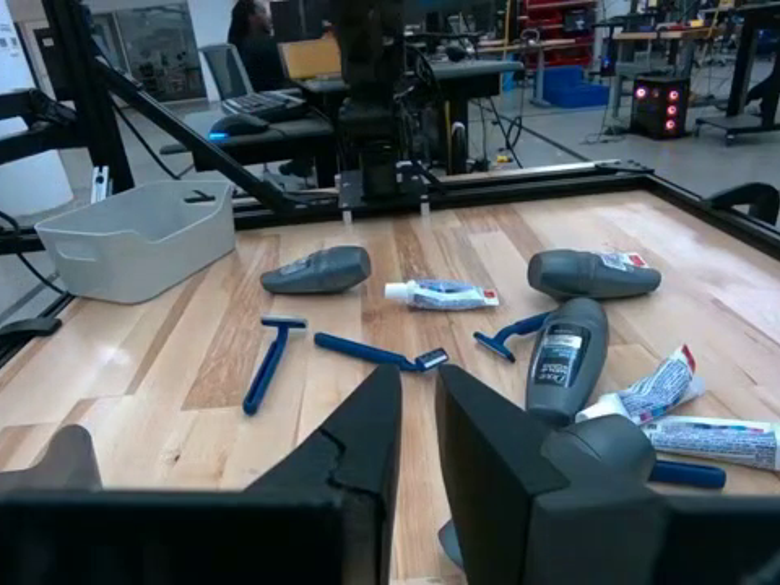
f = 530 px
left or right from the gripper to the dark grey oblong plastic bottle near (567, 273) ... right
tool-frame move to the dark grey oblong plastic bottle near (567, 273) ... 0.160 m right; 0.086 m down; 0.333 m forward
